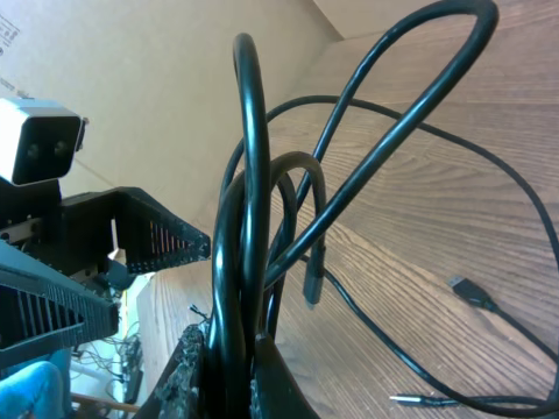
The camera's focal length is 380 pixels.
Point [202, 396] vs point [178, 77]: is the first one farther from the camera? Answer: no
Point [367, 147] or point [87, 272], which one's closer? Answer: It looks like point [87, 272] is nearer.
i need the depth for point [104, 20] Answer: About 735mm.
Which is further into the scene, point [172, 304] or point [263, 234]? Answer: Point [172, 304] is more distant.
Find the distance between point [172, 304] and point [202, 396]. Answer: I get 747mm.
